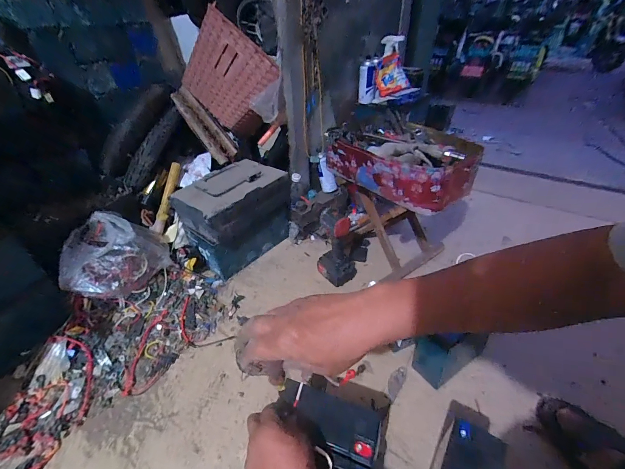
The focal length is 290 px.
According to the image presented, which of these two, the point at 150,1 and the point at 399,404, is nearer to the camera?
the point at 399,404

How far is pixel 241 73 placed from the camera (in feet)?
3.001

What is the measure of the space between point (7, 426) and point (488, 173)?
1.868 meters

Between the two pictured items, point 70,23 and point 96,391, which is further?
point 70,23

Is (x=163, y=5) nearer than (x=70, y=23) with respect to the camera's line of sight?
No

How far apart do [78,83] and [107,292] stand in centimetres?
69.6

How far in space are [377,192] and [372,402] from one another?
51.2 centimetres

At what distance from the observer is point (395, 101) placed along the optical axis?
118.0cm

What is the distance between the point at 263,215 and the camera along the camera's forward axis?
1029 mm

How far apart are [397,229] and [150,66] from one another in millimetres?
1103

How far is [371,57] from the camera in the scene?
1.154m

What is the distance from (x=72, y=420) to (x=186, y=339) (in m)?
0.271

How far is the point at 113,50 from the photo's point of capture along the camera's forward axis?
1007mm

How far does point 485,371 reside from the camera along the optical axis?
2.376ft

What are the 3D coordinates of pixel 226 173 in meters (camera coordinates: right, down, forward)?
(-0.273, -0.193, 0.935)

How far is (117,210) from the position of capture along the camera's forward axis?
0.993 m

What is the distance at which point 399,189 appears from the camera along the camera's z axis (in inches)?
28.89

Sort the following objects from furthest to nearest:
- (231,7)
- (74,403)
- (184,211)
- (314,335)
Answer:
1. (231,7)
2. (184,211)
3. (74,403)
4. (314,335)

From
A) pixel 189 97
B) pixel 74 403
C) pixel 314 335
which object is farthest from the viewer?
pixel 189 97

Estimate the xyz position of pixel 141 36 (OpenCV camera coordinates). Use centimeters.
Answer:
(-61.8, -71.7, 106.8)

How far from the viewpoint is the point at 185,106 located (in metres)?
1.031

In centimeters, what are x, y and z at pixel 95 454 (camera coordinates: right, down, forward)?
(-44.7, 45.3, 60.8)

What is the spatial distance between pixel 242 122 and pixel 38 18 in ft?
2.033
